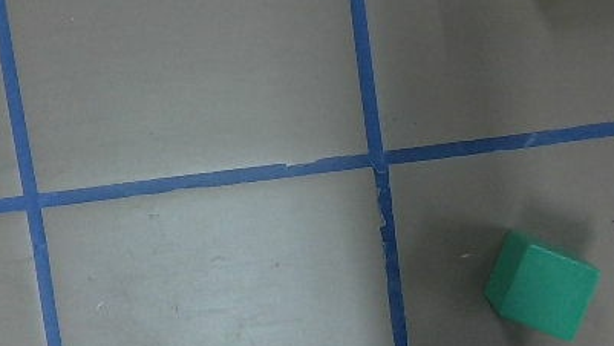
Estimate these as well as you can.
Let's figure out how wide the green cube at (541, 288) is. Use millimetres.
Approx. 61 mm.
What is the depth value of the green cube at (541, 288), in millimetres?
Approx. 448 mm.
